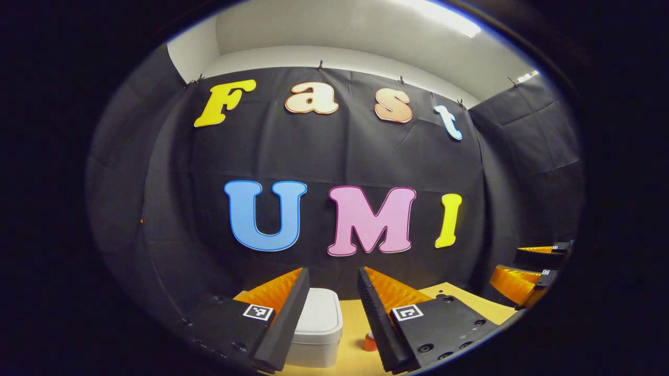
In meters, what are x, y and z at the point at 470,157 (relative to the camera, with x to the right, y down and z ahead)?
(0.791, -0.232, 0.721)

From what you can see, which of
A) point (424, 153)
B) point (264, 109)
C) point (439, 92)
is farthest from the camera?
point (439, 92)

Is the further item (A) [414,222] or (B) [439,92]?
(B) [439,92]

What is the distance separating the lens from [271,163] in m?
0.591

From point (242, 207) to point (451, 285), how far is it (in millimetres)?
1177

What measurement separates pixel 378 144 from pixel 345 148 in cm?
14.3

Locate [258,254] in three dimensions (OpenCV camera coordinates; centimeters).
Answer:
(-31.2, 28.6, 58.6)

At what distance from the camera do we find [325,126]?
0.625 metres

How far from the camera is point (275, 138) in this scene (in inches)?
23.45

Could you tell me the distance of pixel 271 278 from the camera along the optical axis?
59.7 cm

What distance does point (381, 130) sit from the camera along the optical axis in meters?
0.657

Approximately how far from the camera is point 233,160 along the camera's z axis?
56.3 cm

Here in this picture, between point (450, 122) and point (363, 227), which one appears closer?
point (363, 227)

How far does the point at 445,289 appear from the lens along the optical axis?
634 millimetres

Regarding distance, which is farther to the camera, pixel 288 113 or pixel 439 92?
pixel 439 92

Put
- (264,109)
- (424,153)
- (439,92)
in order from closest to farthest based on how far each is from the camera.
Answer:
(264,109) → (424,153) → (439,92)

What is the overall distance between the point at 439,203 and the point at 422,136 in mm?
373

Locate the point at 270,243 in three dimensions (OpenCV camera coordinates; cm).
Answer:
(-25.0, 22.1, 58.5)

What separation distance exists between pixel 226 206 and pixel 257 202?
0.468ft

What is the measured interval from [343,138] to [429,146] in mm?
423

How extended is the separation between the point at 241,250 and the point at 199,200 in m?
0.305

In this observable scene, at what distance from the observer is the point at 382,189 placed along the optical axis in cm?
63.5

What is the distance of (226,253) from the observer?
0.570 meters
